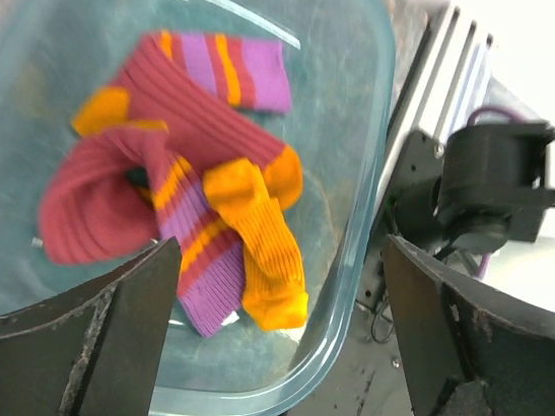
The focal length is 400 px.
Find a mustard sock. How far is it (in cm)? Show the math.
Pixel: (274, 298)
Edge pixels: (232, 161), (287, 327)
Size in pixels = √((287 - 232)² + (327 - 161)²) = 175 px
True size ≈ 12.3 cm
Distance = focal length · true size / size in pixels = 400 · 12.3 / 175 = 28.1 cm
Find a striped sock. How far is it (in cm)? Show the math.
Pixel: (95, 217)
Edge pixels: (58, 170), (243, 263)
Size in pixels = √((243 - 58)² + (263 - 170)²) = 207 px
True size ≈ 14.3 cm
Distance = focal length · true size / size in pixels = 400 · 14.3 / 207 = 27.6 cm
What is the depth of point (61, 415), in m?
0.072
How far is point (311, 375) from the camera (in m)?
0.243
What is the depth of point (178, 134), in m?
0.305
